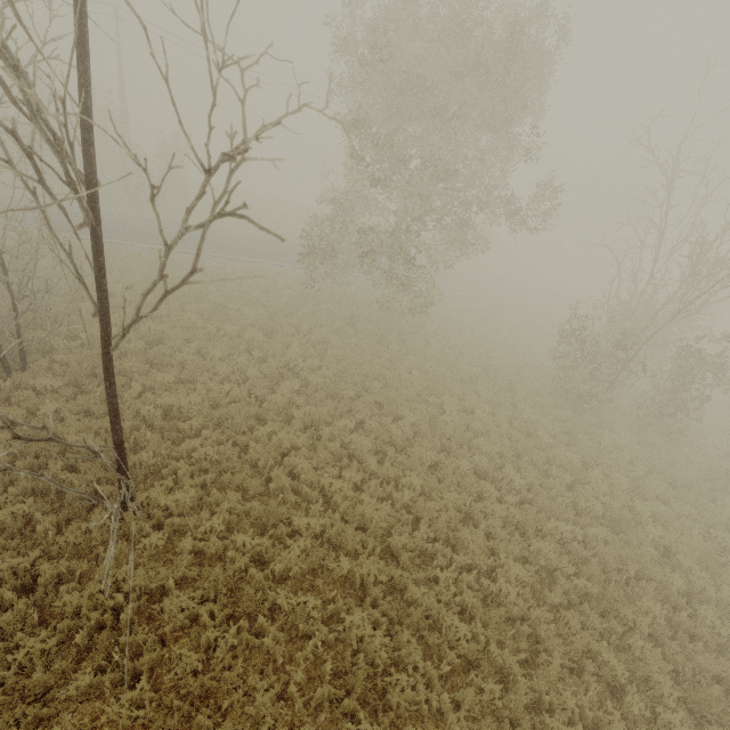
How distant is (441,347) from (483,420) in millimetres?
5940

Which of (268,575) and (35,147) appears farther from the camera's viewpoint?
(35,147)

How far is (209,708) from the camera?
4.98m

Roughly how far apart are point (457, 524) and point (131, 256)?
19780mm

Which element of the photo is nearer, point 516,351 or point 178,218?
point 516,351

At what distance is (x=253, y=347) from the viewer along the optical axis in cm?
1373

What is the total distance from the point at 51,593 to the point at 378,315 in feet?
52.1

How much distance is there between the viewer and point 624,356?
13406 millimetres

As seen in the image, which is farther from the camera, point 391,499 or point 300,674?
point 391,499

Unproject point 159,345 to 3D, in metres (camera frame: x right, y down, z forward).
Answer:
(-7.04, -0.68, 12.48)

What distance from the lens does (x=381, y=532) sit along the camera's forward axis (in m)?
7.92

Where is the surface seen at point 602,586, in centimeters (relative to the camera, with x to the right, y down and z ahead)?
(548, 511, 841)

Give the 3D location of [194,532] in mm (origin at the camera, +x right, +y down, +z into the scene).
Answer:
(-3383, 3316, 7242)

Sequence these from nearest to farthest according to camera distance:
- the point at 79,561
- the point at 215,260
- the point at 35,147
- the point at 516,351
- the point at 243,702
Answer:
the point at 243,702, the point at 79,561, the point at 516,351, the point at 215,260, the point at 35,147

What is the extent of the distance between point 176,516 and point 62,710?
3051mm

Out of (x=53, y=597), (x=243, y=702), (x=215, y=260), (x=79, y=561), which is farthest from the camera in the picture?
(x=215, y=260)

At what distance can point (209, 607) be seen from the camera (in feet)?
19.7

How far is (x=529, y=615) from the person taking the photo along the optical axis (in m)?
7.22

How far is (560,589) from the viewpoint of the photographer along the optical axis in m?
7.83

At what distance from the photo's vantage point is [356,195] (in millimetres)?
18719

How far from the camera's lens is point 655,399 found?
47.4ft
